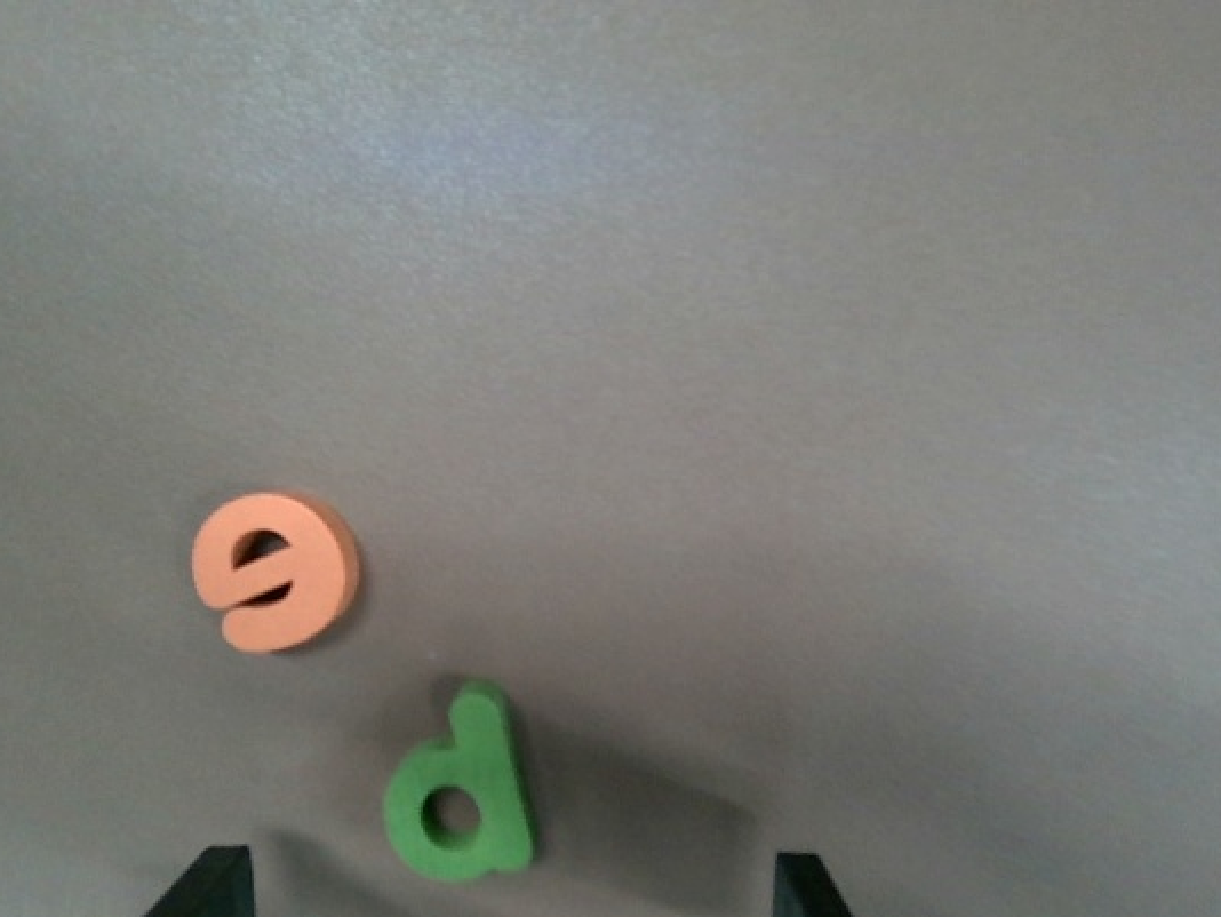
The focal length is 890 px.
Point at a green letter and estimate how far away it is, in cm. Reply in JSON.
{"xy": [474, 760], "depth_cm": 14.8}
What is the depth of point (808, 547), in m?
0.147
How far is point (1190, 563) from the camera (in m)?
0.145
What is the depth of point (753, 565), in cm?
14.8
